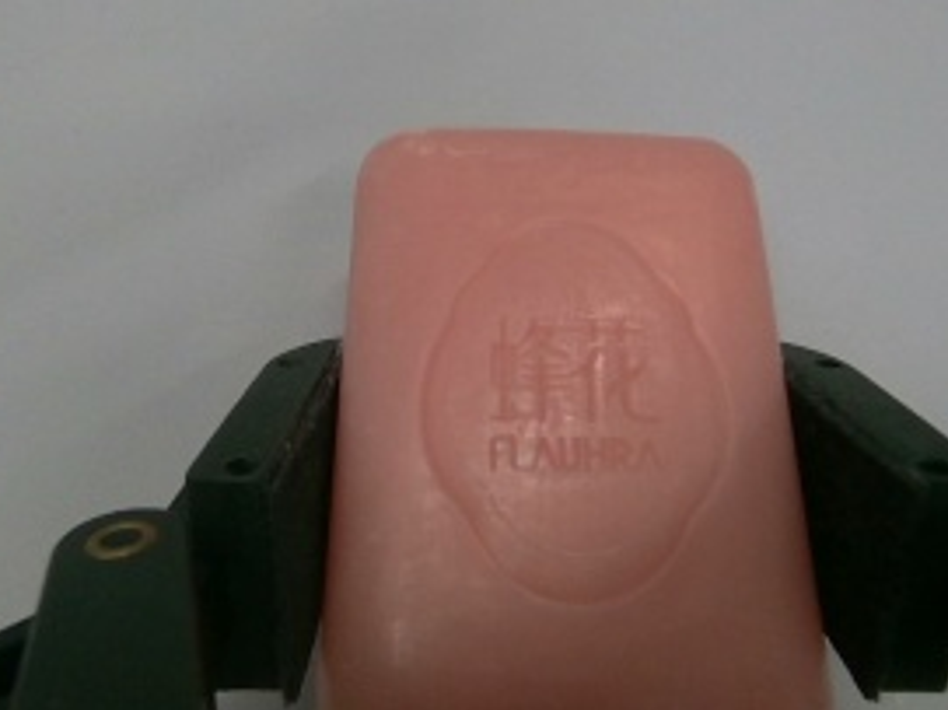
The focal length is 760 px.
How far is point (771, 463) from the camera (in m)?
0.080
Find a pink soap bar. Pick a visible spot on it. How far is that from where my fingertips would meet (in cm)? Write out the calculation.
Where the fingertips would meet: pixel (533, 404), depth: about 11.4 cm
Pink soap bar: pixel (575, 610), depth: about 7.2 cm
Forward = object depth - fingertip depth = 7.2 - 11.4 = -4.2 cm
Right of the fingertips: about 0.1 cm
Down from the fingertips: about 1.7 cm
Total distance = sqrt(forward^2 + right^2 + down^2) = sqrt((-4.2)^2 + 0.1^2 + 1.7^2) = 4.5 cm
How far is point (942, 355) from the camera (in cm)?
11.7
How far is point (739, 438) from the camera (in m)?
0.079
